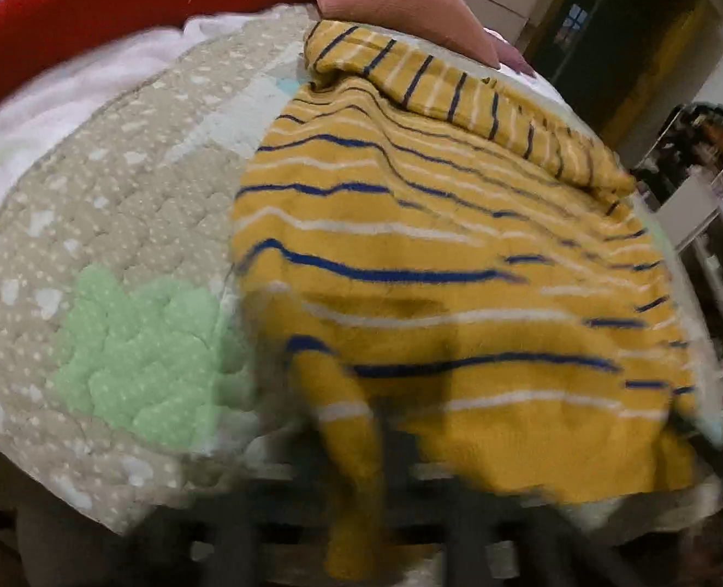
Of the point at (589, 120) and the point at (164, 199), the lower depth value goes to the point at (164, 199).
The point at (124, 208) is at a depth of thirteen centimetres.
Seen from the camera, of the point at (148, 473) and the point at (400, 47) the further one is the point at (400, 47).
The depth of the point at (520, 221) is twenty-two centimetres.
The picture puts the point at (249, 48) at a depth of thirty centimetres.
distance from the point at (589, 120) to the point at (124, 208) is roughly three hundred eighteen centimetres
